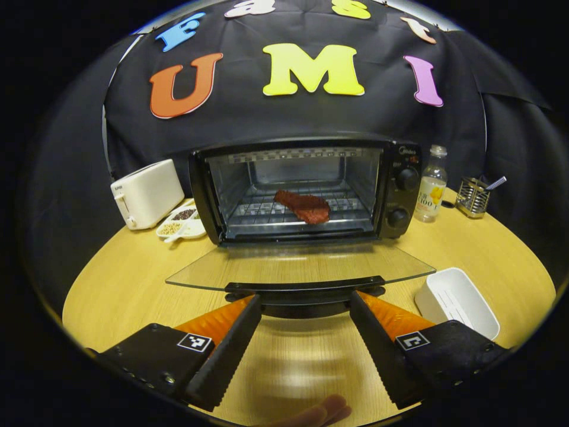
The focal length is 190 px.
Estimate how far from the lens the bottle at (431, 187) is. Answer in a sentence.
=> The distance from the camera to the bottle at (431, 187) is 29.1 cm.
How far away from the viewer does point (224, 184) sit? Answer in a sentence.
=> Point (224, 184) appears at a camera distance of 31.2 cm.
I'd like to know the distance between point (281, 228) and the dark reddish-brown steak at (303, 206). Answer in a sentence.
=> A straight line from point (281, 228) to the dark reddish-brown steak at (303, 206) would be 5.6 cm long.
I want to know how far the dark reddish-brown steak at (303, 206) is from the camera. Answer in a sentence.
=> From the viewpoint of this photo, the dark reddish-brown steak at (303, 206) is 30.7 cm away.
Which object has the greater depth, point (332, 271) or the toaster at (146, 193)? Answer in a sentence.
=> Of point (332, 271) and the toaster at (146, 193), the more remote from the camera is the toaster at (146, 193).
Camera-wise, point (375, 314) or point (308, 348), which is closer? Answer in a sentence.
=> Looking at point (375, 314) and point (308, 348), the camera sits closer to point (375, 314).
